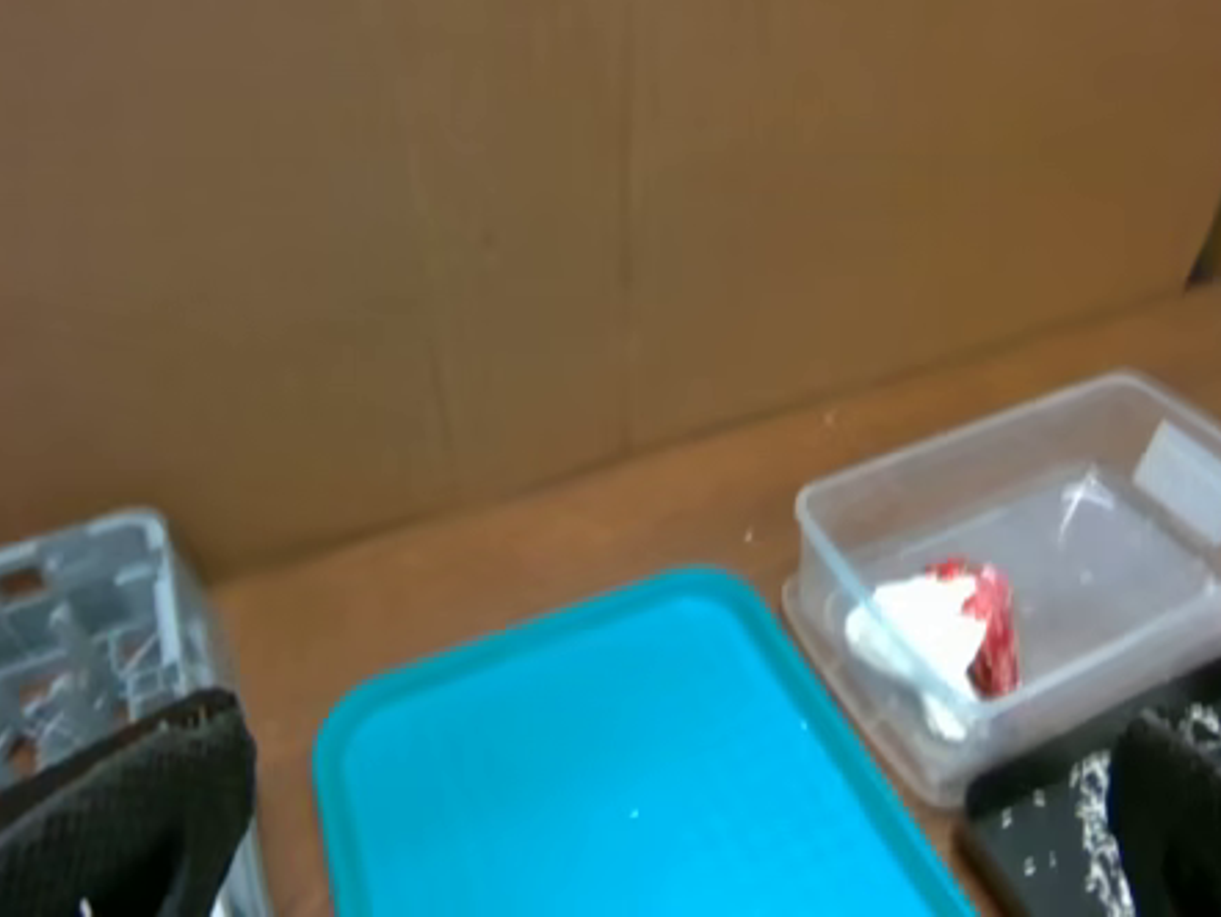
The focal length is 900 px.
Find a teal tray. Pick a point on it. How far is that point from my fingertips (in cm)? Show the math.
Where the fingertips would meet: pixel (676, 740), depth ≈ 9.5 cm
Teal tray: pixel (606, 763), depth ≈ 54.8 cm
Forward = object depth - fingertip depth = 54.8 - 9.5 = 45.3 cm
Right of the fingertips ≈ -4.8 cm
Down from the fingertips ≈ 17.5 cm
Total distance = √(forward² + right² + down²) = √(45.3² + (-4.8)² + 17.5²) = 48.8 cm
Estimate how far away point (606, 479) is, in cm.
74.7
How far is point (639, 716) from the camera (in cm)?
57.3
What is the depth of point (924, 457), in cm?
62.5
